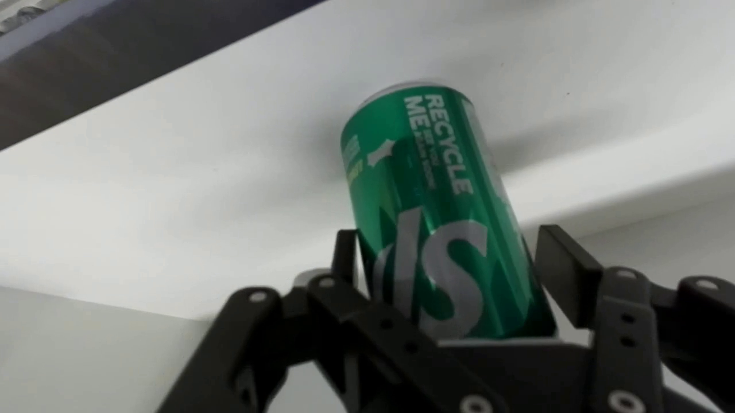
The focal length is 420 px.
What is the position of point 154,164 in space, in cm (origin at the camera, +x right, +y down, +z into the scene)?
(-8.7, -1.5, 16.9)

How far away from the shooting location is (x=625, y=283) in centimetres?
11.5

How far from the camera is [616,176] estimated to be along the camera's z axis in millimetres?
268

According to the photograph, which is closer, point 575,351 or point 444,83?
point 575,351

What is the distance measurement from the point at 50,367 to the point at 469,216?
0.281 meters

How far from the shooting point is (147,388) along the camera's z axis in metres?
0.321

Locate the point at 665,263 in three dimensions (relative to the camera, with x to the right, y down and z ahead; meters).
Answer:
(0.237, 0.050, 0.339)

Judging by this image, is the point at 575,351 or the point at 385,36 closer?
the point at 575,351

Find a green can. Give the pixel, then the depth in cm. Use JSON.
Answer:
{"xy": [425, 172], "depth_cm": 13.9}

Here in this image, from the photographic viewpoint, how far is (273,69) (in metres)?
0.137

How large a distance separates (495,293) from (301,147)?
0.099 m

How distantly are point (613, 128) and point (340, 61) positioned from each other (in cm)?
15.1

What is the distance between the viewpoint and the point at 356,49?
0.137m

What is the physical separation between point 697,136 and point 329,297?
9.43 inches

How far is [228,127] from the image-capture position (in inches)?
6.20

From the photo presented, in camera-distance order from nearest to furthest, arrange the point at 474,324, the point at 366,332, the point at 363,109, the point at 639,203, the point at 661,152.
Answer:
the point at 366,332 < the point at 474,324 < the point at 363,109 < the point at 661,152 < the point at 639,203

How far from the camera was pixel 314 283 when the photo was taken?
11.7 centimetres

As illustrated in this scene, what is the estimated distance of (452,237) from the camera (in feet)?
0.423
